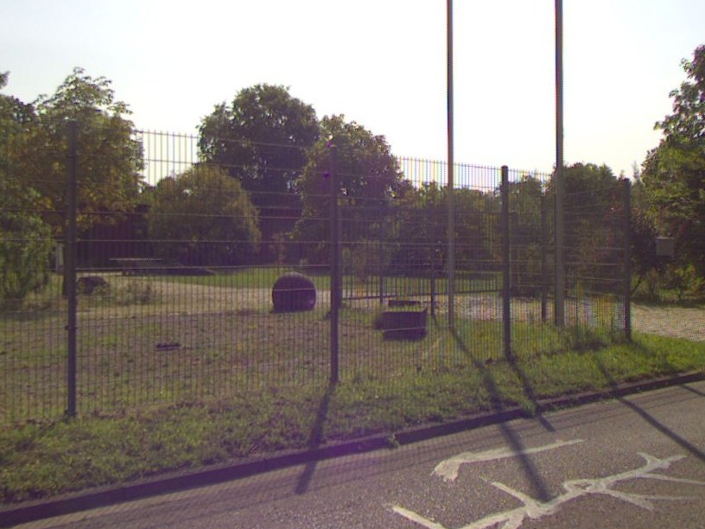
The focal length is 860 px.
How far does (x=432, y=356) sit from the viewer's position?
383 inches

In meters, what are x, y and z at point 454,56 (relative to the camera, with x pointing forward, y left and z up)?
(13.42, -1.58, 3.14)

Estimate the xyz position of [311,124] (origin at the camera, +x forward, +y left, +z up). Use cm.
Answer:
(7592, 372, 1198)

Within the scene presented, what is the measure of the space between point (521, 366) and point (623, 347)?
2.17m

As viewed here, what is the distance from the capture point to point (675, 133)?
2625 cm

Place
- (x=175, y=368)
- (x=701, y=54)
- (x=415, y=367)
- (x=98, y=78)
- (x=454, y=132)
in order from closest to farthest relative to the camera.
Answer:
(x=415, y=367), (x=175, y=368), (x=454, y=132), (x=98, y=78), (x=701, y=54)

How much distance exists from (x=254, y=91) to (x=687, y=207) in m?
57.5

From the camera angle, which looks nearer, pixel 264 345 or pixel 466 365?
pixel 466 365

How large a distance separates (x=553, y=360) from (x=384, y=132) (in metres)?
41.5

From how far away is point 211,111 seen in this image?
7760cm

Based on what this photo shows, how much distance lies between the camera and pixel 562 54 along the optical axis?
11.1m

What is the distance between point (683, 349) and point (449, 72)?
550cm

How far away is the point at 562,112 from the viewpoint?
1104cm

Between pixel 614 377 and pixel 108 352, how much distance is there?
6.03 metres

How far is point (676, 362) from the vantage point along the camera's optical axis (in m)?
9.52

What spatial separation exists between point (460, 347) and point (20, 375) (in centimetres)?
510

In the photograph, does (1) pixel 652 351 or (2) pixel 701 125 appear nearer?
(1) pixel 652 351

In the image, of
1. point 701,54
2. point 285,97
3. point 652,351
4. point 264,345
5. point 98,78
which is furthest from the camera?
point 285,97

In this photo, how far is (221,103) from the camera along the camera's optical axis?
255 feet

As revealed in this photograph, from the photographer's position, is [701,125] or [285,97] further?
[285,97]

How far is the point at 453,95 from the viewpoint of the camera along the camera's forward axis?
44.1 ft

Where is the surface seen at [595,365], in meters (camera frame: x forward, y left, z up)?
(8.87, -2.45, -0.97)

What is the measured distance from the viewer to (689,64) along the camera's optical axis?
82.8 feet
